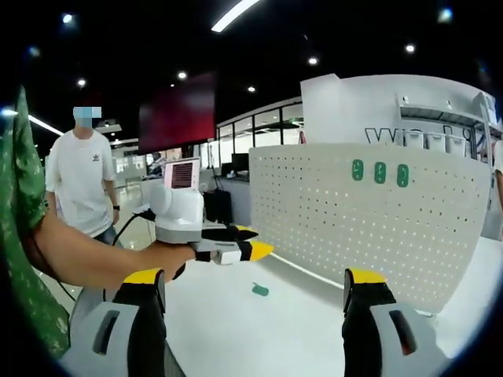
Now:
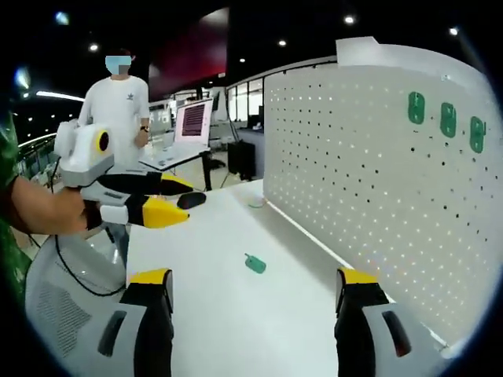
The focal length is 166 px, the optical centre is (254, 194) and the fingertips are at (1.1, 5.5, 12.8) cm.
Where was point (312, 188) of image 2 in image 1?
[292, 231]
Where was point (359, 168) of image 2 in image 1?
[323, 213]
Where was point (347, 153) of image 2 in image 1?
[314, 204]
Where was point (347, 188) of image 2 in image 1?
[316, 228]
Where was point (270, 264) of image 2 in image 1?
[271, 289]
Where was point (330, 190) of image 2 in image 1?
[305, 231]
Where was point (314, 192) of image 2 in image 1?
[294, 234]
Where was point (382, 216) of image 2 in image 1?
[343, 241]
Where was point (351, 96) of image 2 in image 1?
[314, 166]
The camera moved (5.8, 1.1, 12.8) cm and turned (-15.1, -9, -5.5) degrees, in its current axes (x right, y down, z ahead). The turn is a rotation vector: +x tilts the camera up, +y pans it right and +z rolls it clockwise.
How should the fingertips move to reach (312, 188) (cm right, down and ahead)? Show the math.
Match in image 1: (292, 231)
Lens distortion: small
With the camera's turn undone = (292, 231) rotated by (15.1, 9, 5.5) degrees = (318, 192)
Shift in x = 318 - 312 = 6 px, too small to triangulate
Depth ≈ 33.8 cm
Right of the camera ≈ 12.4 cm
Down from the camera ≈ -1.4 cm
From the fingertips = (right, down, depth) - fingertips = (12.4, -1.4, 33.8) - (1.1, 5.5, 12.8) = (11.3, -6.9, 21.0) cm
Between the fingers? no
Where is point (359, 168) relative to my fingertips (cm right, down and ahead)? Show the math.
Match in image 1: (323, 213)
Lens distortion: too large to triangulate
Depth ≈ 22.8 cm
Right of the camera ≈ 17.1 cm
Down from the camera ≈ -4.2 cm
From the fingertips = (right, down, depth) - fingertips = (17.1, -4.2, 22.8) - (1.1, 5.5, 12.8) = (16.0, -9.7, 10.0) cm
Between the fingers? no
